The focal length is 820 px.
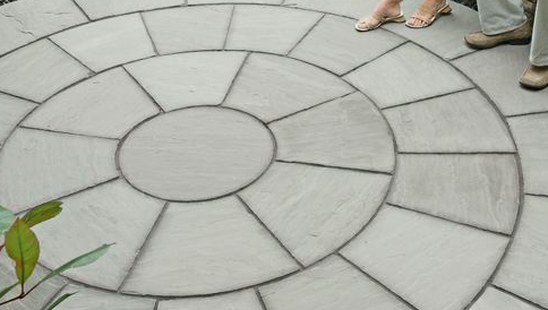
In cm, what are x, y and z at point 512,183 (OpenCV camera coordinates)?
(104, 13, 352)

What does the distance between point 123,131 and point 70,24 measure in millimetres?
1256

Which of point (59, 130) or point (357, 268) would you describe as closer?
point (357, 268)

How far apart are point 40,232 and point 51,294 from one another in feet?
1.20

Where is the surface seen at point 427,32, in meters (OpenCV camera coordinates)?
(0.88, -0.71, 4.69)

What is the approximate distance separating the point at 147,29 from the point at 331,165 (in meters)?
1.70

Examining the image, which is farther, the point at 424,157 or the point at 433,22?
the point at 433,22

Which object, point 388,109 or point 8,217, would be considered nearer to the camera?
point 8,217

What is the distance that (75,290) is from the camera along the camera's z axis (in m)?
3.09

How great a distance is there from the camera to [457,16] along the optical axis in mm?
4837

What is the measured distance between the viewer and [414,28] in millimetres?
4725

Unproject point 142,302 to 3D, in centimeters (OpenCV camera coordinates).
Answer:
(-49, 55, 306)

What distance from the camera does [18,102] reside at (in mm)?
4226

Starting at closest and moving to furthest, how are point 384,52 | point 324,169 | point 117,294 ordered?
point 117,294
point 324,169
point 384,52

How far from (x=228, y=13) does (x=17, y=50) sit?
1.23 m

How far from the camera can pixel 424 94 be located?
414 centimetres

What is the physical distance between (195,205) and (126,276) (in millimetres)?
484

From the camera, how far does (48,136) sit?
3.97 meters

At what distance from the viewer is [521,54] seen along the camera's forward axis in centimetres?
443

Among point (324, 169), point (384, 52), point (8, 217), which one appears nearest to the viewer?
point (8, 217)

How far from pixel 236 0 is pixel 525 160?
2.22 meters

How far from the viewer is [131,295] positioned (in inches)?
122

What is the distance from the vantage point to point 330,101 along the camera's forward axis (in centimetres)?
413
